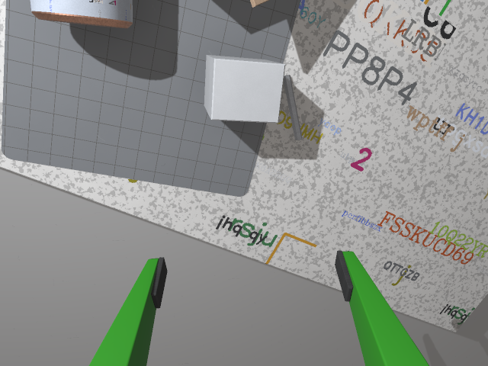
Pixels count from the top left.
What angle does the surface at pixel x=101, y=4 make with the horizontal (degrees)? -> 30
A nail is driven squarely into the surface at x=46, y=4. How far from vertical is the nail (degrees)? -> 29
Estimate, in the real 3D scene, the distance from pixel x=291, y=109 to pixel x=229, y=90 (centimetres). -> 10.7
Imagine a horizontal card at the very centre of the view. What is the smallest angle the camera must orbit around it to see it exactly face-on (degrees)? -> 24
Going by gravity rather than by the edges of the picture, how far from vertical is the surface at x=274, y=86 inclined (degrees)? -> 90
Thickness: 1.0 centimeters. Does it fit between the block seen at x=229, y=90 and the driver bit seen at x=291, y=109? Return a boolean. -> True
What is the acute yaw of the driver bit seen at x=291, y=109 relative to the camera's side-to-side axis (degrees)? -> 76
